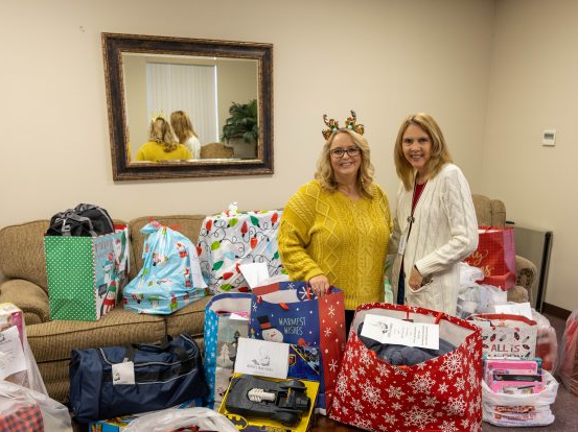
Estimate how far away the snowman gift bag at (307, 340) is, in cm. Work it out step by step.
Edge pixels: (317, 297), (317, 410)
Real span ≈ 32.5 cm
Span in the image = 410 - 297 = 113 px
Focal length ≈ 550 px
Depth = focal length · real span / span in the image = 550 · 32.5 / 113 = 158.2 cm
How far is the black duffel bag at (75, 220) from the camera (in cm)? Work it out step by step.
Edge pixels: (47, 228), (114, 228)
Real span ≈ 34.6 cm
Span in the image = 114 - 47 = 67 px
Depth = focal length · real span / span in the image = 550 · 34.6 / 67 = 284.0 cm
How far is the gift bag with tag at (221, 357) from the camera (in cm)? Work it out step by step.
Edge pixels: (226, 293), (214, 409)
Real span ≈ 36.2 cm
Span in the image = √((226 - 214)² + (409 - 293)²) = 117 px
Depth = focal length · real span / span in the image = 550 · 36.2 / 117 = 170.2 cm
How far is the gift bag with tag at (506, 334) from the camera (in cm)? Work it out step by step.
Edge pixels: (468, 320), (535, 322)
Real span ≈ 35.8 cm
Span in the image = √((535 - 468)² + (322 - 320)²) = 67 px
Depth = focal length · real span / span in the image = 550 · 35.8 / 67 = 293.9 cm
